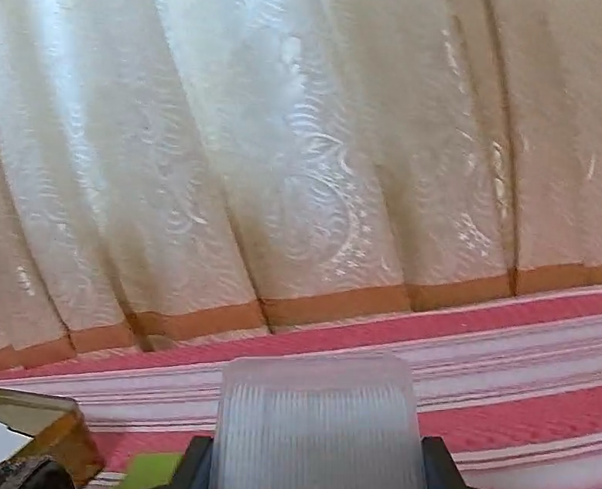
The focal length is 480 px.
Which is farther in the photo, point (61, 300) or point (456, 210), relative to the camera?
point (61, 300)

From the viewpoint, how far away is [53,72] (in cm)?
48.3

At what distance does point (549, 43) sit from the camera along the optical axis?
0.383m

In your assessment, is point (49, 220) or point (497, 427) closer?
point (497, 427)

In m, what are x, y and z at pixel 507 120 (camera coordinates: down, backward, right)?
(-0.126, -0.420, 0.197)

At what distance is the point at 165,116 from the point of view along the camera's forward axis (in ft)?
1.437

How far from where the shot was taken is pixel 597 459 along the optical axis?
207 millimetres

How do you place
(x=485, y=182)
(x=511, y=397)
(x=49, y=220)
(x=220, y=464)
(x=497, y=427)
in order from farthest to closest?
(x=49, y=220) > (x=485, y=182) > (x=511, y=397) > (x=497, y=427) > (x=220, y=464)

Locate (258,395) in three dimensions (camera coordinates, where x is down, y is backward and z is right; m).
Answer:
(0.039, -0.119, -0.011)

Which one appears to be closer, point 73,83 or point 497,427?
point 497,427

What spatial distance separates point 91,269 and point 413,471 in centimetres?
47.7

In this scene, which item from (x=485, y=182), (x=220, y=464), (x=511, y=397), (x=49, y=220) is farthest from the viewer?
(x=49, y=220)

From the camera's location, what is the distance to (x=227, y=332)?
499 mm

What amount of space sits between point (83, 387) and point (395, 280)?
0.344 m

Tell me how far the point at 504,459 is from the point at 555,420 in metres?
0.051

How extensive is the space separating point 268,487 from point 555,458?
7.94 inches

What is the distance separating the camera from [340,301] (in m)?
0.489

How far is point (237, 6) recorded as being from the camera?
414mm

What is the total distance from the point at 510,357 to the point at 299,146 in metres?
0.267

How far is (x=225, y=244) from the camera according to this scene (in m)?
0.476

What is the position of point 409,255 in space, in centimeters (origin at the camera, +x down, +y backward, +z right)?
(1.0, -47.6, 11.0)

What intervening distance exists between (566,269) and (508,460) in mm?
292

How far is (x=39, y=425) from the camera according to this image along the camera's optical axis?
0.334 meters
